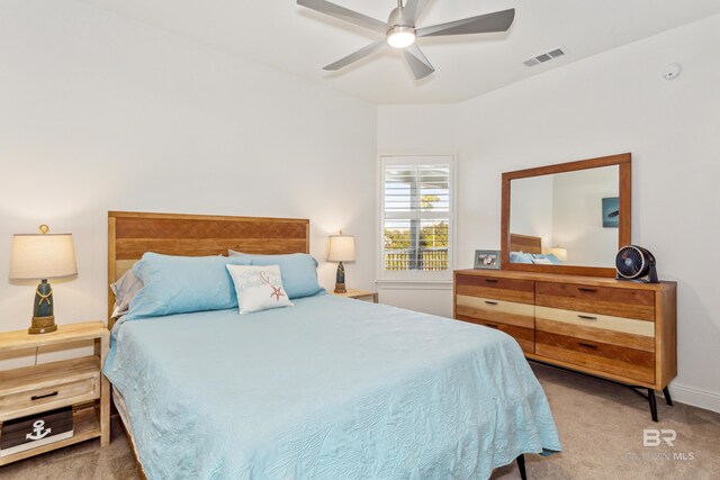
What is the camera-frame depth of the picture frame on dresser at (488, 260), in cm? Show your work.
Opposite edges: (474, 259), (500, 259)
True span parallel to the image plane ≈ 26.2 cm
Span in pixels = 500 − 474 = 26 px
Focal length ≈ 370 px
Distance = focal length × true span ÷ span in pixels = 370 × 26.2 ÷ 26 = 372.8 cm
